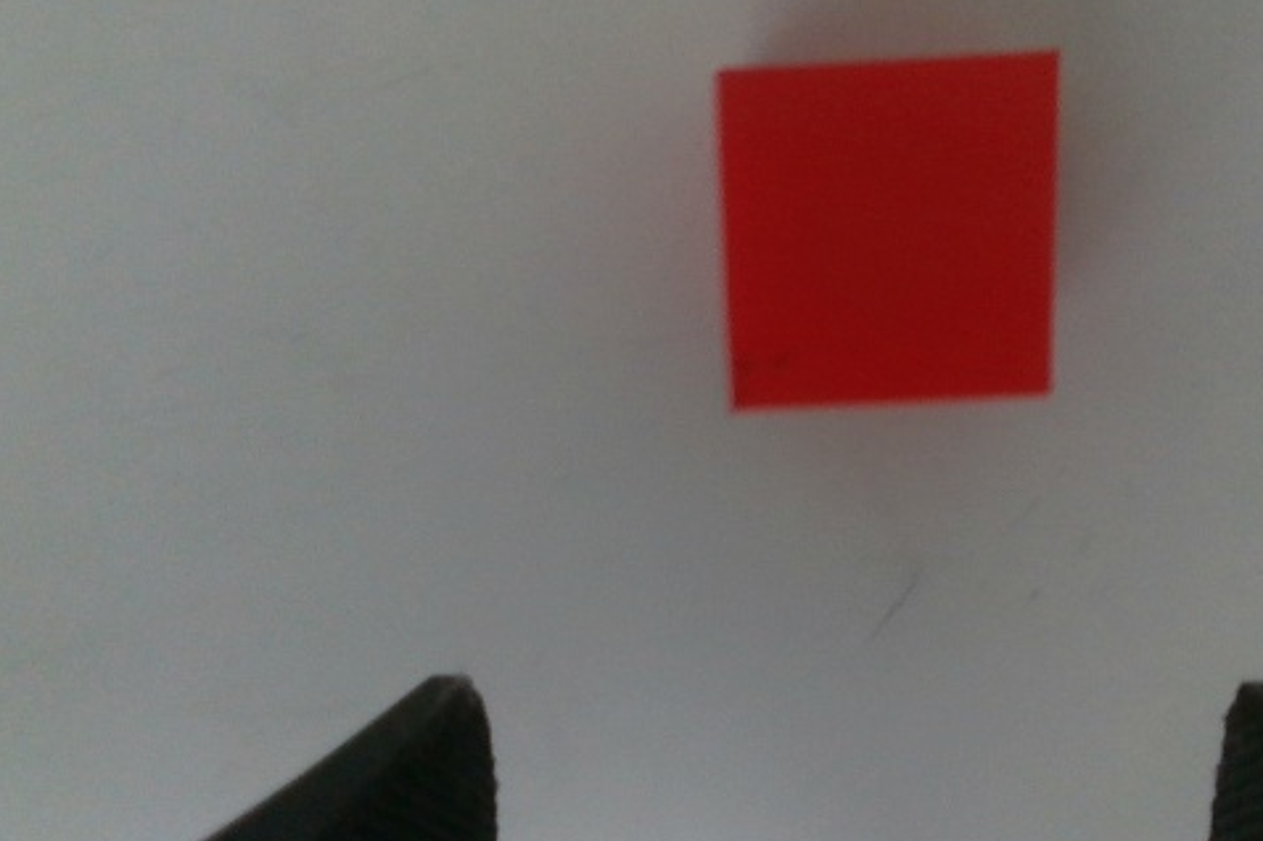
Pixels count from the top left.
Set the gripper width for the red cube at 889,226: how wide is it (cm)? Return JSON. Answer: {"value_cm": 4.8}
